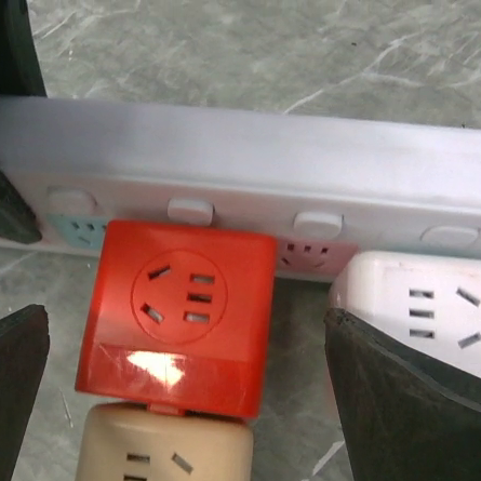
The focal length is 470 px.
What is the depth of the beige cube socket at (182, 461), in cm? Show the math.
True size ≈ 5.4 cm
Opposite edges: (79, 461), (251, 461)
Size in pixels = 251 - 79 = 172 px
Depth = focal length × true size / size in pixels = 470 × 5.4 / 172 = 14.8 cm
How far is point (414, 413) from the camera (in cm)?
8.5
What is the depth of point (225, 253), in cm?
15.3
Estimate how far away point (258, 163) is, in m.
0.140
